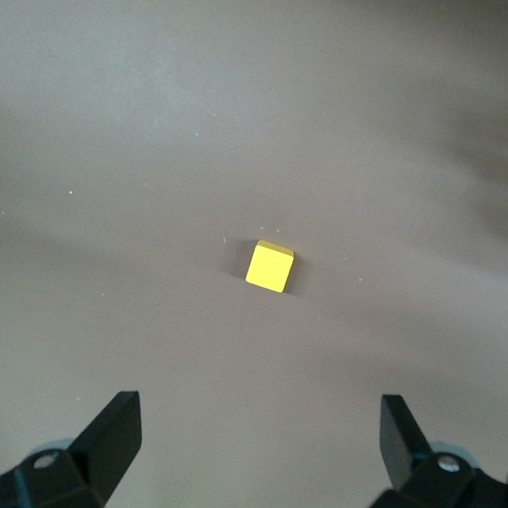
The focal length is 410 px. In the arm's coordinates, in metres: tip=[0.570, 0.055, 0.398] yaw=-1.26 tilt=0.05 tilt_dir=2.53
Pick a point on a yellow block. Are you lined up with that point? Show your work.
Yellow block: at (271, 259)
Where the gripper would land: (291, 262)
Offset right in the picture: about -0.025 m
Offset up in the picture: about 0.004 m
Picture right, in the arm's axes = (cos(yaw), sin(yaw)) = (cos(-1.26), sin(-1.26)) = (0.306, -0.952)
Picture up, in the arm's axes = (-sin(yaw), cos(yaw)) = (0.952, 0.306)
Move = offset right * picture right + offset up * picture up = -0.025 * (0.306, -0.952) + 0.004 * (0.952, 0.306) = (-0.004, 0.025) m
New position = tip + move = (0.570, 0.055) + (-0.004, 0.025) = (0.566, 0.080) m
Distance to move = sqrt((-0.004)^2 + 0.025^2) = 0.025 m
Lined up (within 0.02 m)? 0.025 >= 0.02, so no
